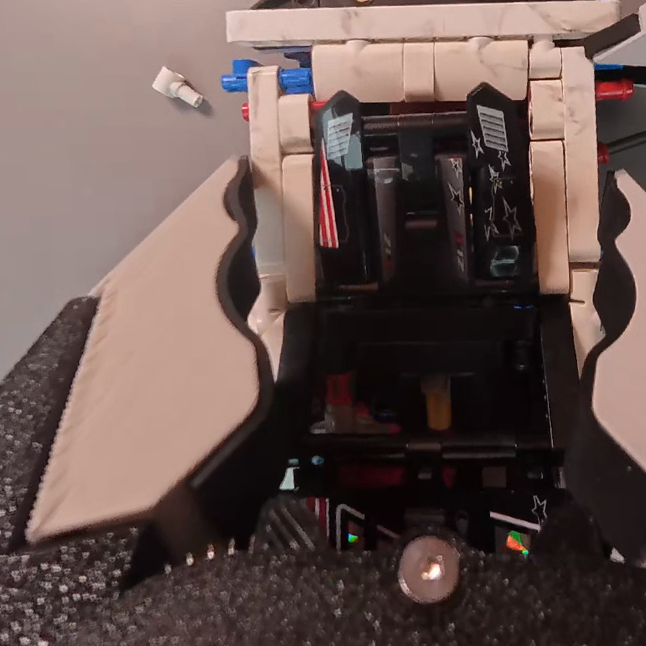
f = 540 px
Operator: The red pin located at (615, 90) is how far from the camera?
Robot: The range from the camera to the red pin located at (615, 90) is 121 mm.
Operator: the camera and the spot at (318, 464) more than 90 mm apart? Answer yes or no.
Robot: Yes.
Operator: Please report the distance between the lens and the small white connector located at (177, 89).
Robot: Along the camera's viewing axis, the small white connector located at (177, 89) is 186 mm out.
Operator: Please determine how far apart the small white connector located at (177, 89) and the spot at (342, 231) are.
Robot: The small white connector located at (177, 89) and the spot at (342, 231) sit about 96 mm from each other.
Operator: Can you tell if the spot at (248, 339) is closer to the camera than the spot at (589, 232)? Answer yes or no.
Robot: Yes.
Operator: For this image, is the camera closer to the spot at (632, 214) or not, when compared with the spot at (342, 231)? Answer yes or no.
Robot: Yes.
Operator: Guess how far the spot at (426, 222) is from the lens.
Robot: The spot at (426, 222) sits 128 mm from the camera.
Operator: Determine the distance from the spot at (318, 464) to the red pin located at (615, 90).
Robot: The red pin located at (615, 90) lies at a distance from the spot at (318, 464) of about 118 mm.
